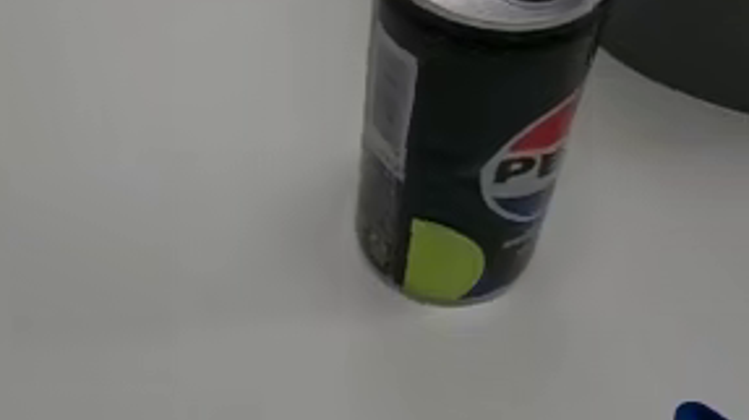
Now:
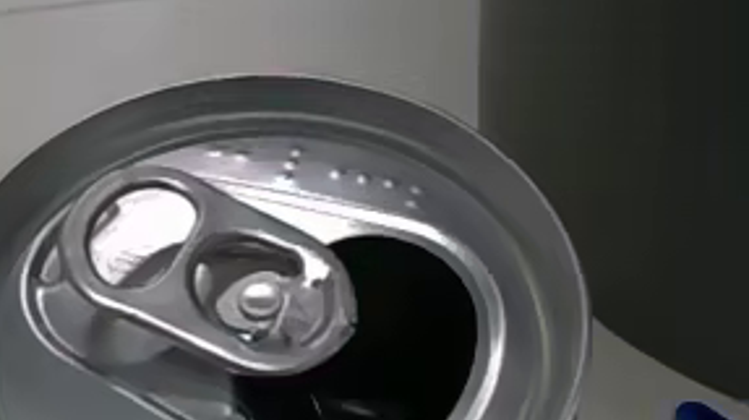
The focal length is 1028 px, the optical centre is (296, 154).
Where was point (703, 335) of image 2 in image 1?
[674, 56]
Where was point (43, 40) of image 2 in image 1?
out of view
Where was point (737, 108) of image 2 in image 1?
out of view
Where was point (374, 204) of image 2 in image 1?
out of view
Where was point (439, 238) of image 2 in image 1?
out of view
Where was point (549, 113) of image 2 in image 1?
out of view
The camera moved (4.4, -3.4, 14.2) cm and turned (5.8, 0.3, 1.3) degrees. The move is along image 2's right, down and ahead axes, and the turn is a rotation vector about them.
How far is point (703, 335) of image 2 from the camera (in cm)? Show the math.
Same point in image 1: (674, 56)
Lens distortion: small
Corrected for the turn = (674, 56) rotated by (-5.8, -0.3, -1.3) degrees = (665, 152)
Parallax in y = 152 - 335 = -183 px
Pixels from centre = 152 - 154 = -2 px
Depth = (focal length * move down - pixels from centre * move ahead) / parallax = (1028 * (-3.4) - (-2) * 14.2) / (-183) = (-3495.2 - (-28.4)) / (-183) = -3466.8 / (-183) = 18.9 cm
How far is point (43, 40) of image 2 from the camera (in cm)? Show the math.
Same point in image 1: out of view, so can't triangulate
Estimated depth ≈ 27.2 cm
